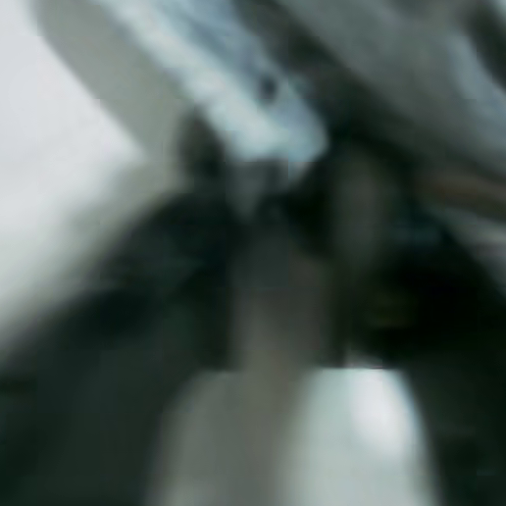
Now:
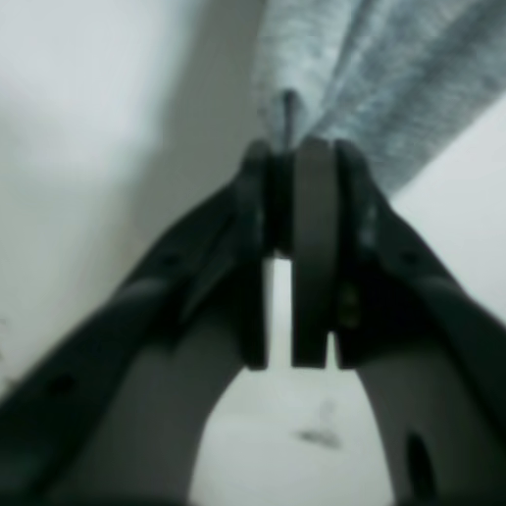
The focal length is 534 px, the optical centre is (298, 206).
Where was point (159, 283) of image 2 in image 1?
on the gripper
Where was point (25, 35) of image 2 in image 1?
out of view
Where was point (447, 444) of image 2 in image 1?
on the gripper
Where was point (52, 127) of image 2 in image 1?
out of view
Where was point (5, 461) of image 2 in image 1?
on the gripper
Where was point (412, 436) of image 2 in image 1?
on the gripper
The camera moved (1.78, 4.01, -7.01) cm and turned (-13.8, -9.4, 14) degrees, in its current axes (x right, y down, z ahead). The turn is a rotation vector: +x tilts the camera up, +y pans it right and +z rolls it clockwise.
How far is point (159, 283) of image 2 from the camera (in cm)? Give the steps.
Same point in image 1: it moves with the camera, so can't triangulate
Depth by eye ≈ 8.0 cm
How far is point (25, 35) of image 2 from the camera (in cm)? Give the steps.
Same point in image 1: out of view, so can't triangulate
Depth by eye ≈ 19.5 cm
